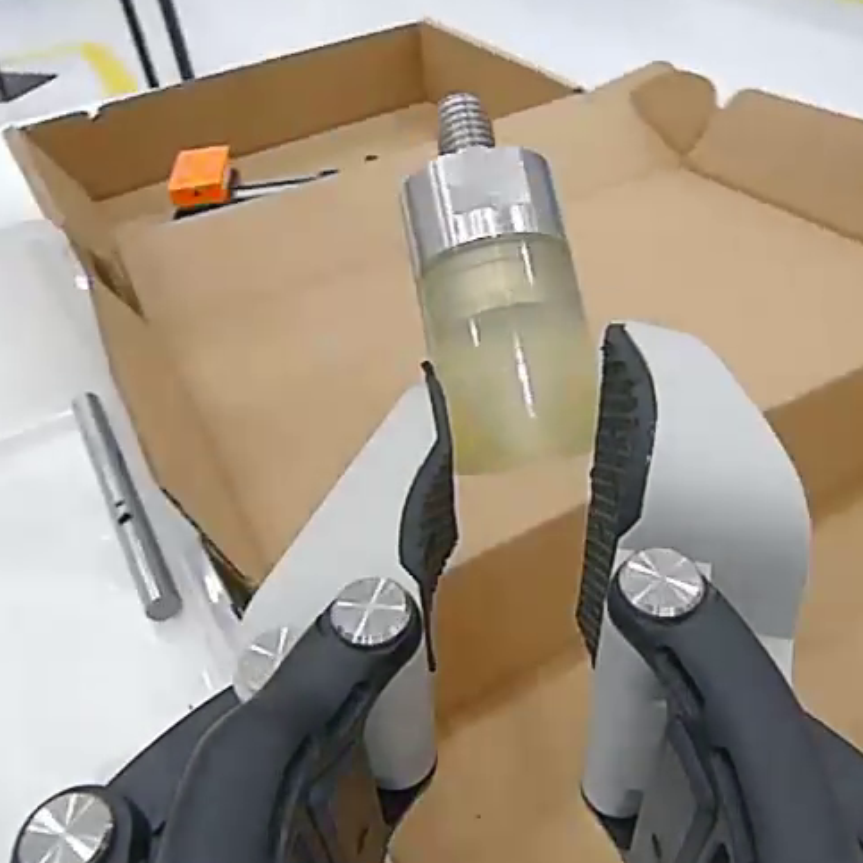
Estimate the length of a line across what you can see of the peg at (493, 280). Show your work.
True span ~ 2.3 cm
Edge pixels: (416, 294), (573, 267)
Span in pixels = sqrt((573 - 416)**2 + (294 - 267)**2) = 159 px
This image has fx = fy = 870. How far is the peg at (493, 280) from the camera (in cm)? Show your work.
Depth = focal length * true span / span in pixels = 870 * 2.3 / 159 = 12.6 cm
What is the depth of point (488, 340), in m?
0.120
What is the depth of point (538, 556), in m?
0.283
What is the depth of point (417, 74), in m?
0.704
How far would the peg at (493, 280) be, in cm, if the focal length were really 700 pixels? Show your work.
Depth = focal length * true span / span in pixels = 700 * 2.3 / 159 = 10.1 cm
